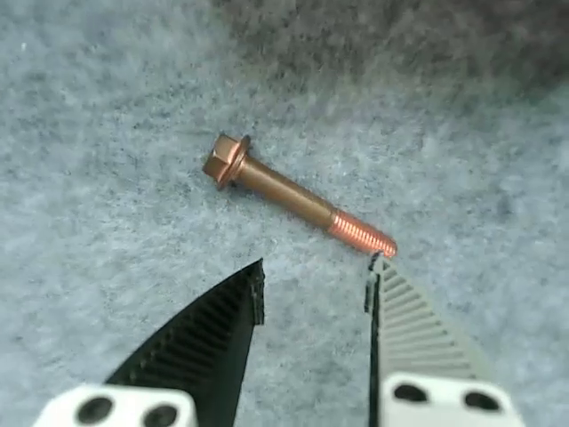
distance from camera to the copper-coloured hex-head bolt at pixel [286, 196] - 14.1 centimetres
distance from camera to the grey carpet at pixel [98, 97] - 13.5 centimetres
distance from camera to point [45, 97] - 13.5 centimetres
